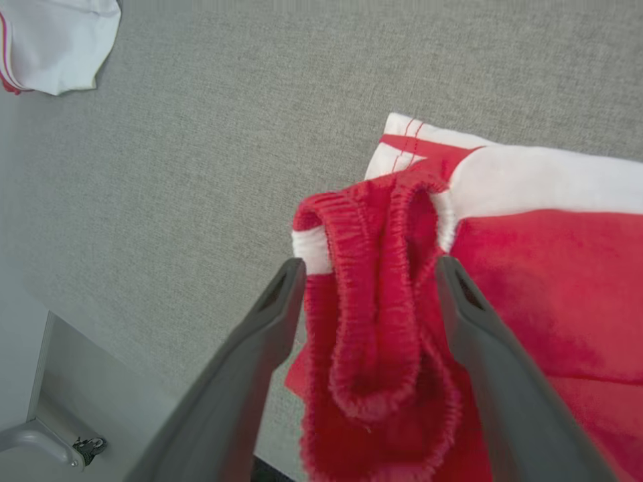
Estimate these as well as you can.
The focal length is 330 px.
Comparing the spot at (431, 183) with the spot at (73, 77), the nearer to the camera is the spot at (431, 183).
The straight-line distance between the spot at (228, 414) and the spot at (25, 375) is 0.949 m.
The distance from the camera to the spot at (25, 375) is 0.740 m.
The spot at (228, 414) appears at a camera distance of 0.063 m.
